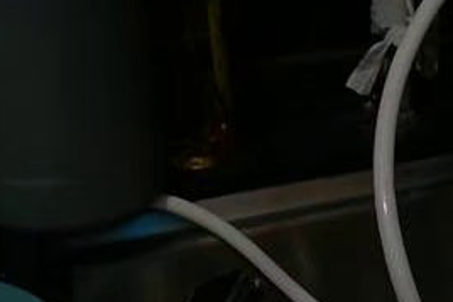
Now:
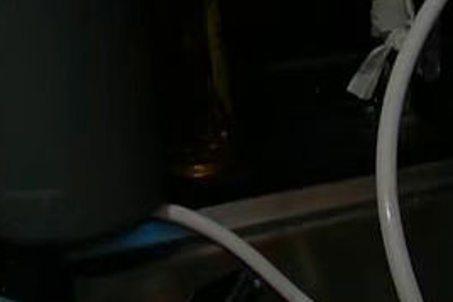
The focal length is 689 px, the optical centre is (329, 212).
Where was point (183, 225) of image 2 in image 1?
[181, 216]
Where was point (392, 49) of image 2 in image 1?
[391, 46]
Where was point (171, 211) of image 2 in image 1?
[169, 203]
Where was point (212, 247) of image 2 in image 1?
[209, 238]
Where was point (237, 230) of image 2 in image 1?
[234, 222]
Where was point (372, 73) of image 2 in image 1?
[371, 69]
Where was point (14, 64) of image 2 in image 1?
[16, 53]
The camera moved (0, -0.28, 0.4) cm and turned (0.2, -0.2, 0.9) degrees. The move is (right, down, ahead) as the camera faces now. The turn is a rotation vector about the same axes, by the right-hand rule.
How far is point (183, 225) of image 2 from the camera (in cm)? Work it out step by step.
Same point in image 1: (181, 216)
Lens distortion: small
Corrected for the turn = (181, 216) rotated by (-0.2, 0.2, -0.9) degrees = (184, 221)
Shift in y = 221 - 225 = -4 px, too small to triangulate
Depth by eye ≈ 44.3 cm
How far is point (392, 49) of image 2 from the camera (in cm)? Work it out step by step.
Same point in image 1: (391, 46)
Lens distortion: small
Corrected for the turn = (391, 46) rotated by (-0.2, 0.2, -0.9) degrees = (391, 48)
Shift in x = 391 - 392 = -1 px, too small to triangulate
Depth by eye ≈ 49.4 cm
